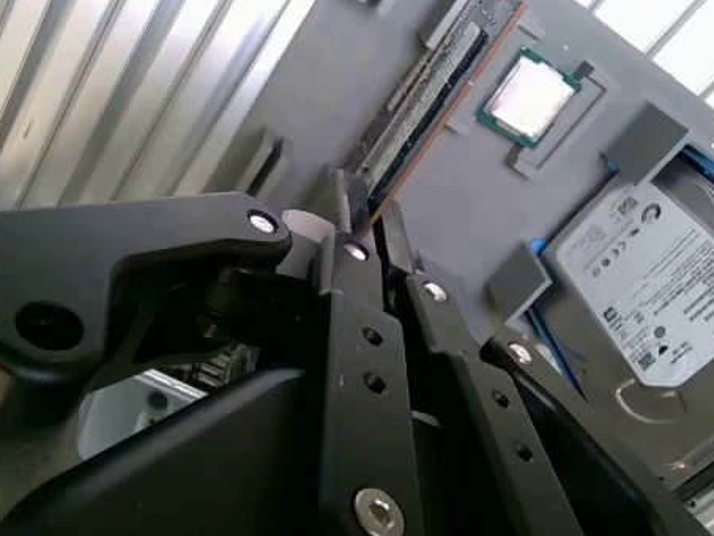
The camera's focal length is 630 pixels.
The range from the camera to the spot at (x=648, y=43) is 29.5 cm.
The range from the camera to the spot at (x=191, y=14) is 27.0 cm.
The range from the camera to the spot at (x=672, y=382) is 24.7 cm.
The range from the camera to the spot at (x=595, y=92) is 29.1 cm.
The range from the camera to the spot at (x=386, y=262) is 13.5 cm.
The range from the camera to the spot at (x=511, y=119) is 29.2 cm.
